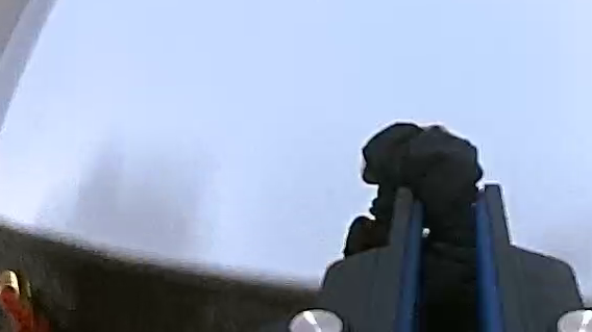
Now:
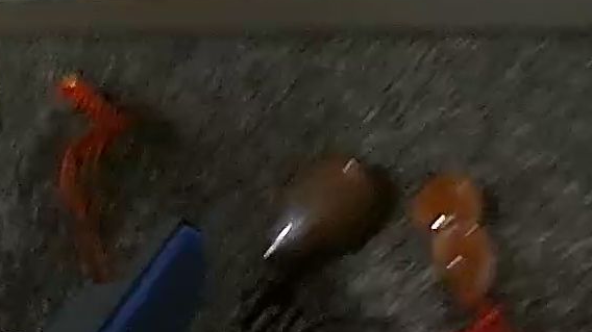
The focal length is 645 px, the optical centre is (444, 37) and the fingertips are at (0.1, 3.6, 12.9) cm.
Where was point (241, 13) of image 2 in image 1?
[134, 267]
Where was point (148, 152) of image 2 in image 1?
out of view
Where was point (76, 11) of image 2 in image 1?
[10, 233]
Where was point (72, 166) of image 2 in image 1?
out of view
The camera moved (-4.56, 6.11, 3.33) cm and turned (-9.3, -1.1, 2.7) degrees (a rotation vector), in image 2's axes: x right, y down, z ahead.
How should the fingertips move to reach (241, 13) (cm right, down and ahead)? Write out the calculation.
Same point in image 1: (134, 267)
Lens distortion: too large to triangulate
Estimated depth ≈ 18.3 cm
Right of the camera ≈ -6.0 cm
Down from the camera ≈ -0.7 cm
From the fingertips = (right, down, depth) - fingertips = (-6.0, -0.7, 18.3) - (0.1, 3.6, 12.9) = (-6.1, -4.3, 5.4) cm
Is that point where the fingertips would close? no
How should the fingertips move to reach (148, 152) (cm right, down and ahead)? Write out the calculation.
Same point in image 1: out of view, so can't triangulate
Estimated depth ≈ 18.5 cm
Right of the camera ≈ -9.3 cm
Down from the camera ≈ 3.6 cm
From the fingertips = (right, down, depth) - fingertips = (-9.3, 3.6, 18.5) - (0.1, 3.6, 12.9) = (-9.4, 0.0, 5.6) cm
Is that point where the fingertips would close? no
